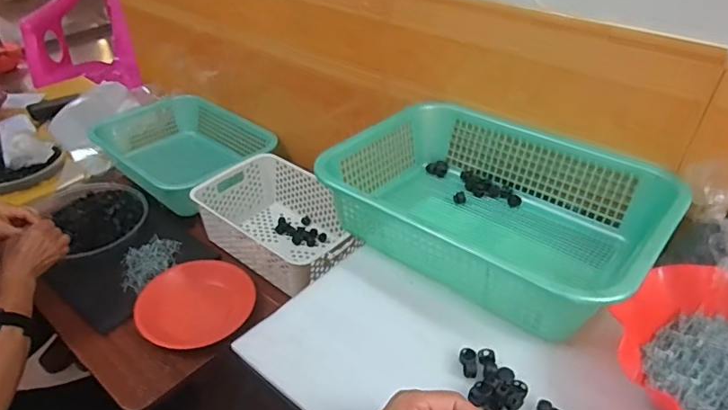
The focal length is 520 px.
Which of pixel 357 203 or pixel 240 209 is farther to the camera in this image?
pixel 240 209

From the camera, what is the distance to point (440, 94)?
93.8cm

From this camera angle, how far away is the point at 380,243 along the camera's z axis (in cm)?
64.0

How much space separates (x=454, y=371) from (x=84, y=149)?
1.10 meters

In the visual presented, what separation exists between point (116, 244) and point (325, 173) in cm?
51.8

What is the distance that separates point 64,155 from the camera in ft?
3.95

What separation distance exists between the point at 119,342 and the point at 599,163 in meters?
0.77

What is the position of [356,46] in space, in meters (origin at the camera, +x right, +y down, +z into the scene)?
(-0.015, -0.285, 0.937)

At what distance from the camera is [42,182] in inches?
45.94

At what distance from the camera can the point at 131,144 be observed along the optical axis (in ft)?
4.11

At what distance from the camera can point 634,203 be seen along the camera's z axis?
678mm

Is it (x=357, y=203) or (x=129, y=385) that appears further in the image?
(x=129, y=385)

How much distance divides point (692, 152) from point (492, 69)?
0.32m

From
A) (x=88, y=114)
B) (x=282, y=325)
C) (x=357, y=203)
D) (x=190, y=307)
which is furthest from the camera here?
(x=88, y=114)

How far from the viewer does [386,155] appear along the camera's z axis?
30.64 inches

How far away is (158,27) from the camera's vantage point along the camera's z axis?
135.9 cm

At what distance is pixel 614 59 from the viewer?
698 mm

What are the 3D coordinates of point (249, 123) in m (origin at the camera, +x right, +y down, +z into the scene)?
(-0.286, -0.202, 1.273)

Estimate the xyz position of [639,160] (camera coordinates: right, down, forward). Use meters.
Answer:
(0.350, -0.056, 0.683)

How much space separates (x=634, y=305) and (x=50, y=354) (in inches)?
58.12

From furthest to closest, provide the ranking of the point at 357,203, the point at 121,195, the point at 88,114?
the point at 88,114 → the point at 121,195 → the point at 357,203

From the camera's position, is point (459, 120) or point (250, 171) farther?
point (250, 171)

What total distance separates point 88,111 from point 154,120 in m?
0.25
